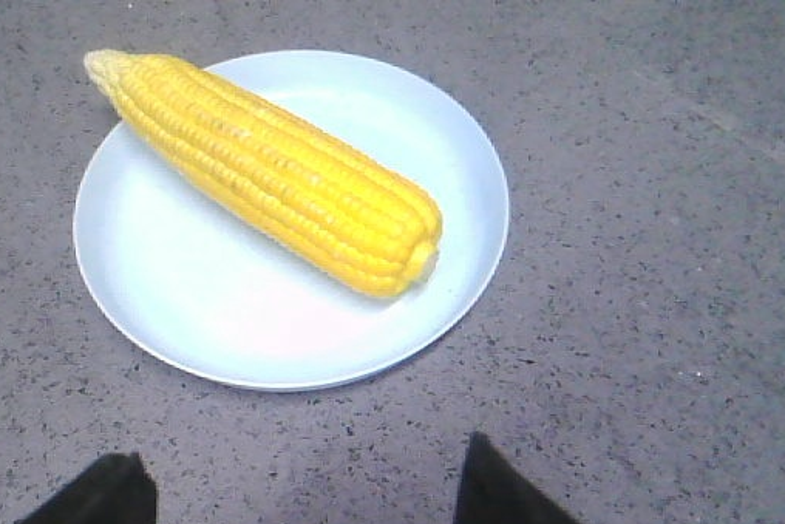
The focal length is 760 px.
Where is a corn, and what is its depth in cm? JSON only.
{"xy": [362, 223], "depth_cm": 27.9}
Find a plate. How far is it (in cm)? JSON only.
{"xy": [215, 300], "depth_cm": 31.7}
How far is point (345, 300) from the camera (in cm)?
31.4
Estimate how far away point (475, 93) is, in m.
0.38
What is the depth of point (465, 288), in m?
0.30
